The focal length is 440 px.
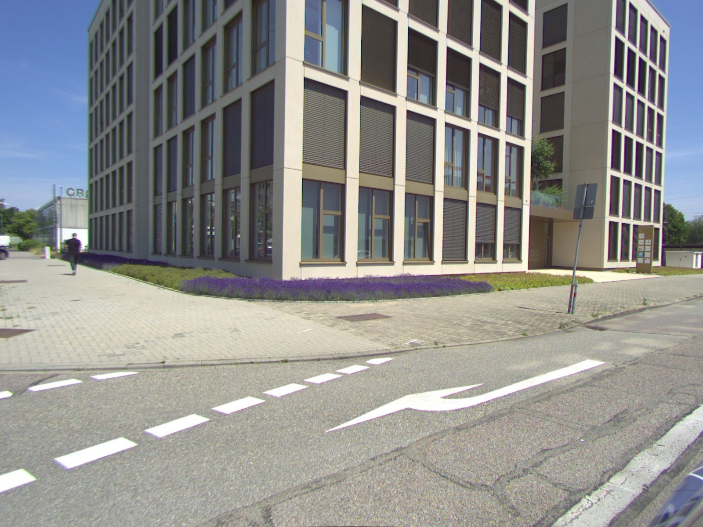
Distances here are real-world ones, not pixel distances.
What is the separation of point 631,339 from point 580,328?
1.63 m

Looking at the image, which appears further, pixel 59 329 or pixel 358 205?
pixel 358 205

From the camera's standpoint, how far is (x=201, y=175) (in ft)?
71.1

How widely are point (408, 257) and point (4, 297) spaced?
14.7 meters

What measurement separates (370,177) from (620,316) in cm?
1016

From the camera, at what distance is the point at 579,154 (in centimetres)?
3513

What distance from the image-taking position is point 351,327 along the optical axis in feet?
29.2

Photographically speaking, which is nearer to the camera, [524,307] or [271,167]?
[524,307]

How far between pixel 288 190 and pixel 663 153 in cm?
4271

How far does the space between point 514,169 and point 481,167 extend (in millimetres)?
4536

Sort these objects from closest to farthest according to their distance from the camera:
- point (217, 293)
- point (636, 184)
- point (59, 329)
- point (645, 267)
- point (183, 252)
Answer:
point (59, 329), point (217, 293), point (183, 252), point (645, 267), point (636, 184)

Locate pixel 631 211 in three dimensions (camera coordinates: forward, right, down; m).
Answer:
(37.13, 23.93, -4.33)

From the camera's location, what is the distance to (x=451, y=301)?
13.5m

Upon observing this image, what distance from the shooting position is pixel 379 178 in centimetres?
1830

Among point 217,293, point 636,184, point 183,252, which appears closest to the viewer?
point 217,293

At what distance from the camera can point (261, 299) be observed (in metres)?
12.0

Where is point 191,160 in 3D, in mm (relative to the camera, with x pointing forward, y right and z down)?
(22849, -8397, -5233)

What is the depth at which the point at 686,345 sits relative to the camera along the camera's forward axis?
777 cm

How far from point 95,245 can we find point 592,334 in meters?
46.6

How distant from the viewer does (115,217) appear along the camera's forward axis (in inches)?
1404

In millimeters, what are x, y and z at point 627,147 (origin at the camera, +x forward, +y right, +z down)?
(35869, 22796, -9190)

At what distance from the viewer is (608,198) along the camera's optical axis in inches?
1321

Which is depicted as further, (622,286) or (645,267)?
(645,267)
